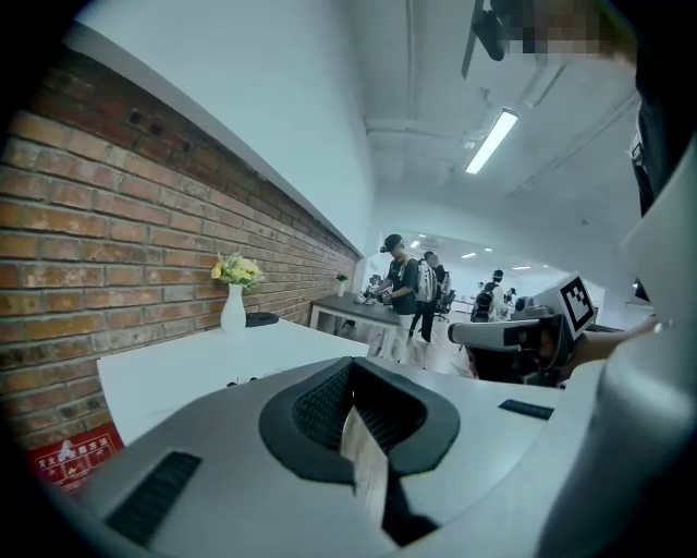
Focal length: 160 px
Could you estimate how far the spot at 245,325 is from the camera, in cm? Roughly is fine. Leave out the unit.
63
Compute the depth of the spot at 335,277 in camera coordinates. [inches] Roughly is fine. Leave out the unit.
81
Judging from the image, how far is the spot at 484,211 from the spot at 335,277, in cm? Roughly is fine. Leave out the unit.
322
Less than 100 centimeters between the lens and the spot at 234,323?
Yes
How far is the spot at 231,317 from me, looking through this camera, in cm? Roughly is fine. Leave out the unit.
55
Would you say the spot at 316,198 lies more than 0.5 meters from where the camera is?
Yes
